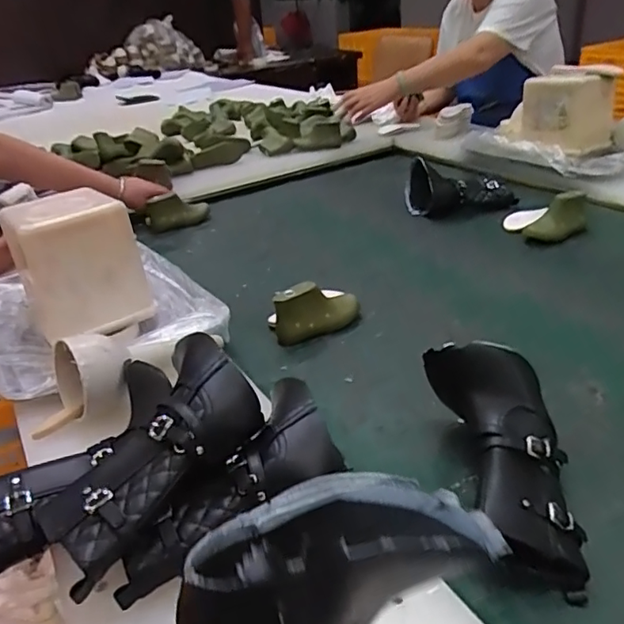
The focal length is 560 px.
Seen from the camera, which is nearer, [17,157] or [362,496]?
[362,496]

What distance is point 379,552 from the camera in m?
0.216

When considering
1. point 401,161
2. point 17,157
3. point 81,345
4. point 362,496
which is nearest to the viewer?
point 362,496

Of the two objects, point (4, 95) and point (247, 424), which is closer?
point (247, 424)

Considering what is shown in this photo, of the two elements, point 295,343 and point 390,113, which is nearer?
point 295,343

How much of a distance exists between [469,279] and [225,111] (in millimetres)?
1216

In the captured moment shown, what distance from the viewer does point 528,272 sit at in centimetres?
95.1

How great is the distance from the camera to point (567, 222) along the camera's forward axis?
3.430ft

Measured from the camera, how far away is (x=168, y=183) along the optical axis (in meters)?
1.198

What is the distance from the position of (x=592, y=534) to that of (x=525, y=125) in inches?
43.59

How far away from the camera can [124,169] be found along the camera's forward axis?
135.2 centimetres

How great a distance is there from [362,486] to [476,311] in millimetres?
577

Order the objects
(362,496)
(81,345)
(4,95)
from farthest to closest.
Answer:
1. (4,95)
2. (81,345)
3. (362,496)

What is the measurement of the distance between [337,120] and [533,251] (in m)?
0.709

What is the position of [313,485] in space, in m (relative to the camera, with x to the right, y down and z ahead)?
(0.001, 0.093, 0.301)

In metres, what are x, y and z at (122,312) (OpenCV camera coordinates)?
(-0.242, 0.001, 0.716)

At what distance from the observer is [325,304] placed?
0.803m

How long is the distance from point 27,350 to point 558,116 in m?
1.149

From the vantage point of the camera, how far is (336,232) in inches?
41.11

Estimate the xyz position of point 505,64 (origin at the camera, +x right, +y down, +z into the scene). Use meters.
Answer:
(0.569, -0.727, 1.649)

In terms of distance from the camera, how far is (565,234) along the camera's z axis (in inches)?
41.17

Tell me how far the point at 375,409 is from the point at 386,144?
1105mm

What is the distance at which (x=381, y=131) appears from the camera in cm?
166.1
